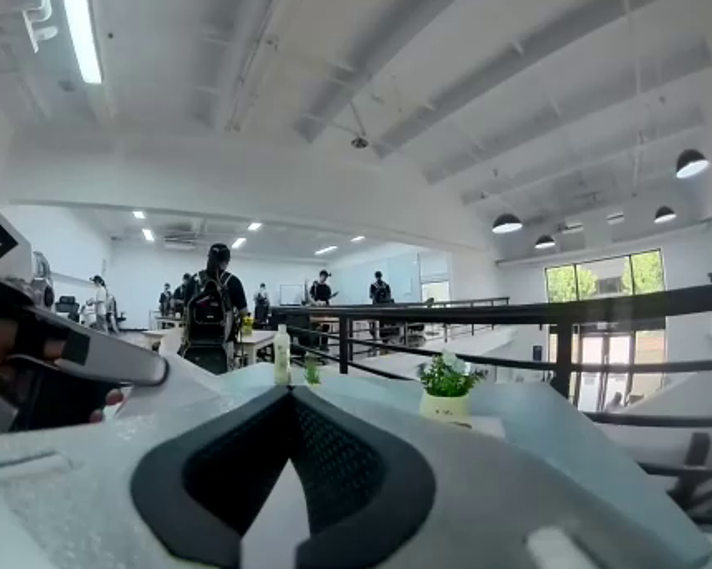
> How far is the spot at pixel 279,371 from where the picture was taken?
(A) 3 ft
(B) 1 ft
A
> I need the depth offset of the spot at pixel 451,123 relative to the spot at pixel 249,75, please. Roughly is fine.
5 ft
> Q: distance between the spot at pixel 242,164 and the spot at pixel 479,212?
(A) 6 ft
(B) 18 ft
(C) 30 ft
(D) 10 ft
B
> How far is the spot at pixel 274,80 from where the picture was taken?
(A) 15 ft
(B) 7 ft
B
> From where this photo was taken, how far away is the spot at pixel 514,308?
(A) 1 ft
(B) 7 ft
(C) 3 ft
C
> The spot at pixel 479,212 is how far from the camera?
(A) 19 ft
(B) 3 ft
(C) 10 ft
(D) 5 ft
A
